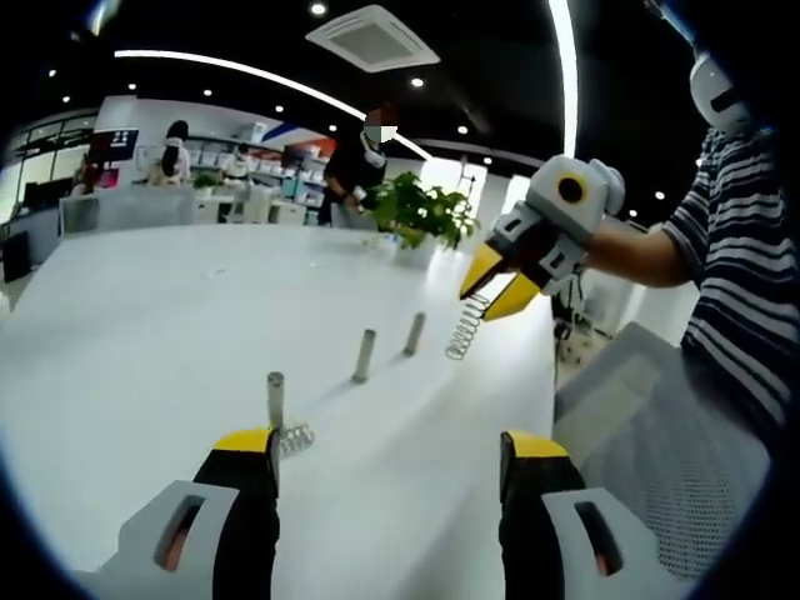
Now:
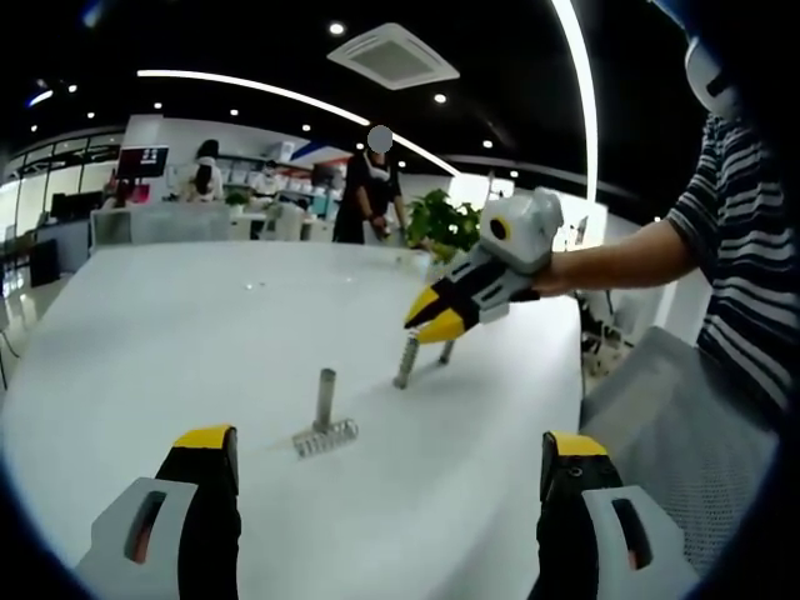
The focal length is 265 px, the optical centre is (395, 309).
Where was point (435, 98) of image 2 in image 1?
[412, 82]
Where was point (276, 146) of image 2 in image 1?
[248, 127]
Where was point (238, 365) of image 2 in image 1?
[192, 362]
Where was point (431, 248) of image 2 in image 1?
[398, 232]
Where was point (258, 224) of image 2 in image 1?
[225, 207]
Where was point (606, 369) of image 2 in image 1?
[577, 356]
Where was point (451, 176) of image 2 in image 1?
[423, 160]
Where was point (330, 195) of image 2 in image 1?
[300, 177]
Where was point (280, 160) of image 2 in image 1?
[251, 142]
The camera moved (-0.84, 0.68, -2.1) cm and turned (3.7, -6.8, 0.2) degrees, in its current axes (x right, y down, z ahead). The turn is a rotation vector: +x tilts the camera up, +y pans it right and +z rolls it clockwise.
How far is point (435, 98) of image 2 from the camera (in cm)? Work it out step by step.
Same point in image 1: (412, 82)
Lens distortion: too large to triangulate
Depth ~ 286.9 cm
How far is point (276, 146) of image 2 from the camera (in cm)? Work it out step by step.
Same point in image 1: (248, 127)
Lens distortion: too large to triangulate
Depth ~ 393.4 cm
